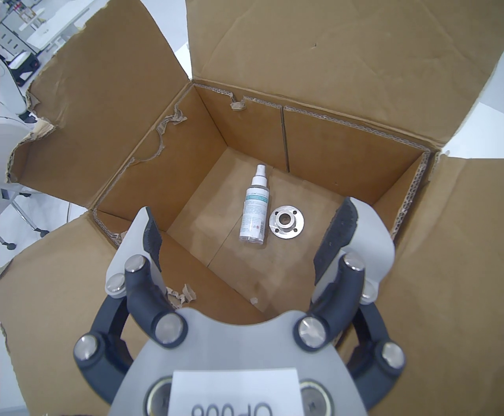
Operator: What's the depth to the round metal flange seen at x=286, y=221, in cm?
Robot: The depth is 31.6 centimeters.
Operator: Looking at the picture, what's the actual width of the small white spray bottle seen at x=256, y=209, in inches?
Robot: Something like 1.6 inches.
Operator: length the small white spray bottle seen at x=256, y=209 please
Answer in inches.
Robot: close to 5.4 inches
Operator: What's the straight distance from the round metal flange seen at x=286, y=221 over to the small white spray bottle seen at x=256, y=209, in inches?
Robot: I get 2.3 inches.
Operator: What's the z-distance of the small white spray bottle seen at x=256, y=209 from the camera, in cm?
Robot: Maybe 30.3 centimeters.
